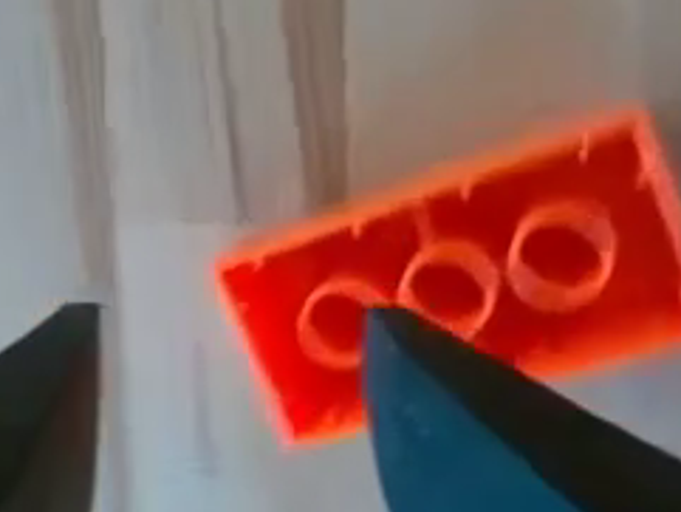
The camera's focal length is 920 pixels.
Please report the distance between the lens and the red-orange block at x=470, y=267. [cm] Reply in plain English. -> Measured from the camera, the red-orange block at x=470, y=267 is 13.2 cm away.
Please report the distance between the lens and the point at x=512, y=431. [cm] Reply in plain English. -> Measured from the camera, the point at x=512, y=431 is 8.0 cm away.
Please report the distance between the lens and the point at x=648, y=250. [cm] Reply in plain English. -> Measured from the camera, the point at x=648, y=250 is 12.7 cm away.
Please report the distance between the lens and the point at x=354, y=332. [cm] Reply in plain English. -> Measured from the camera, the point at x=354, y=332 is 13.8 cm away.
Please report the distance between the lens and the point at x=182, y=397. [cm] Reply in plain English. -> Measured from the camera, the point at x=182, y=397 is 17.2 cm away.
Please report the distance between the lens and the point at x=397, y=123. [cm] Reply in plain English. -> Measured from the camera, the point at x=397, y=123 is 15.1 cm away.
